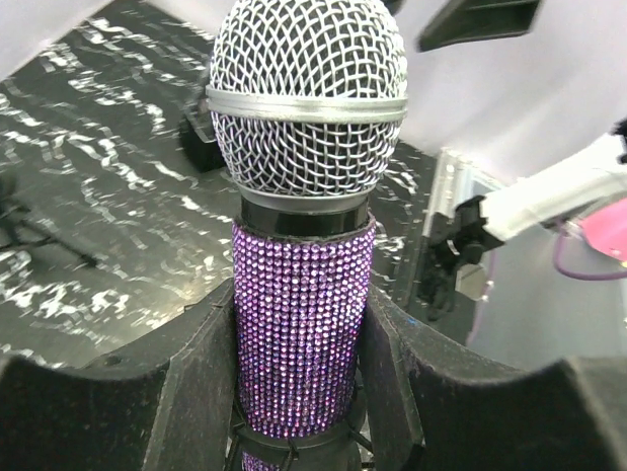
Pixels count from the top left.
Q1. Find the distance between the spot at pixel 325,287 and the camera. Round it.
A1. Approx. 11 cm

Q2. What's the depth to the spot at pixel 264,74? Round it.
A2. Approx. 9 cm

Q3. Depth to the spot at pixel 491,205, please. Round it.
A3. Approx. 60 cm

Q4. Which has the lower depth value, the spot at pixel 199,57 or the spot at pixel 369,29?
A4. The spot at pixel 369,29

